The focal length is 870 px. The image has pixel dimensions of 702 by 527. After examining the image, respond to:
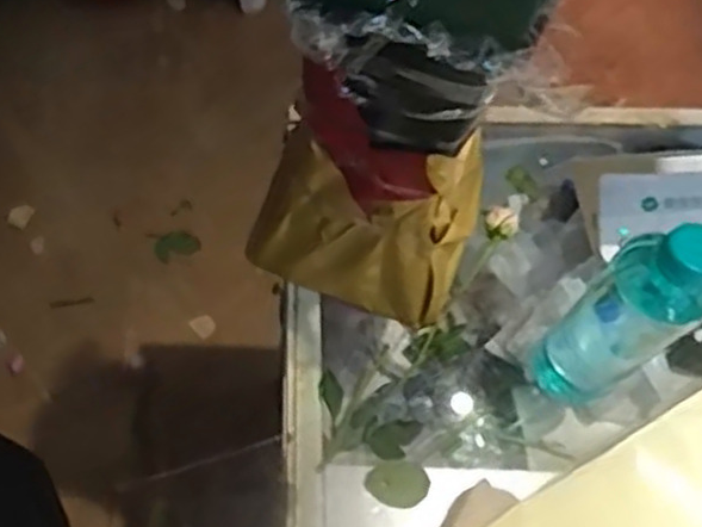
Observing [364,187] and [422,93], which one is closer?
[422,93]

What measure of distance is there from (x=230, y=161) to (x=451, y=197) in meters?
1.07

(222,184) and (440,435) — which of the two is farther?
(222,184)

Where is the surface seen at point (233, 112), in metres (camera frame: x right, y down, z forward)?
(-0.228, -0.291, 1.650)

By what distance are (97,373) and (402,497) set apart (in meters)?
0.97

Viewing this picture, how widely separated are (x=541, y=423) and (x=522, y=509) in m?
0.14

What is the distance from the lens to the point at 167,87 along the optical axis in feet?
5.50

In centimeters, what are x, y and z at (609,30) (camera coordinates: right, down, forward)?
(59.1, -54.5, 209.2)

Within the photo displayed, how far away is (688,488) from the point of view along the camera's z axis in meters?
0.64

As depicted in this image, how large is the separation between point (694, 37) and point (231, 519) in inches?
72.68

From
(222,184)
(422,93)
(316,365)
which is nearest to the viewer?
(422,93)

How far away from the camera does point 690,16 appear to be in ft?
6.77

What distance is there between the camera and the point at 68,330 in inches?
59.17

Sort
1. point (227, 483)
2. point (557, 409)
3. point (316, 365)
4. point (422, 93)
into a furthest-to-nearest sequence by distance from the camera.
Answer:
point (557, 409) > point (316, 365) > point (227, 483) > point (422, 93)

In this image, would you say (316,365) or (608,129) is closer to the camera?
(316,365)

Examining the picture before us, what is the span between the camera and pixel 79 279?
1.54 m

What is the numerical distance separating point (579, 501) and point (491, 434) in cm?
7.3

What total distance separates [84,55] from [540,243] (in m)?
1.21

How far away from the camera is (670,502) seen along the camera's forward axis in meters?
0.63

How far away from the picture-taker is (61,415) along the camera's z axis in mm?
1447

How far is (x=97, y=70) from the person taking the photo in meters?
1.67

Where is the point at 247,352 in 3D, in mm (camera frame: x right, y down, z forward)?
(-181, 151, 1501)

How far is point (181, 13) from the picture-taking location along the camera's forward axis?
172.7cm
